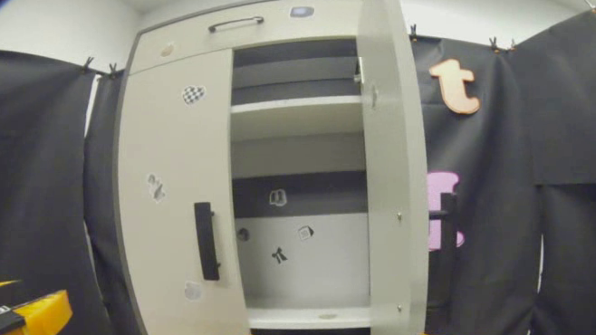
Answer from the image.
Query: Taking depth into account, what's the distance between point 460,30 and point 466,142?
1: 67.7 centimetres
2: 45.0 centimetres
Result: 1
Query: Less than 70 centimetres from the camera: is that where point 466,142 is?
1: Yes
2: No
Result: 2
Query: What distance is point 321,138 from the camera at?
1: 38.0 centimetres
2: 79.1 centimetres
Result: 2
